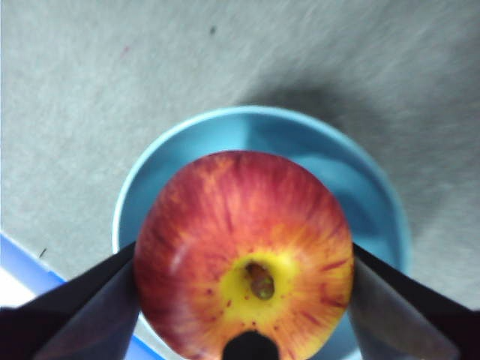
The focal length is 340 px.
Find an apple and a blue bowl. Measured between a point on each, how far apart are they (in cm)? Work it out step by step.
Apple: at (244, 249), depth ≈ 8.8 cm
Blue bowl: at (294, 135), depth ≈ 15.0 cm
Difference across the image ≈ 4.4 cm
Depth difference = 15.0 - 8.8 = 6.2 cm
Total distance = √(difference across the image² + depth difference²) = √(4.4² + 6.2²) = 7.6 cm
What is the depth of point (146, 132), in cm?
19.4
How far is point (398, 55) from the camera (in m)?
0.167
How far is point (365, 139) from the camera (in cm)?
17.7
